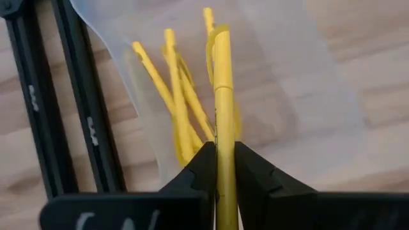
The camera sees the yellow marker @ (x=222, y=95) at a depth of 10 centimeters.
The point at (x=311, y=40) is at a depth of 20 centimeters.
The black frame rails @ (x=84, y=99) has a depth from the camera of 20 centimeters.
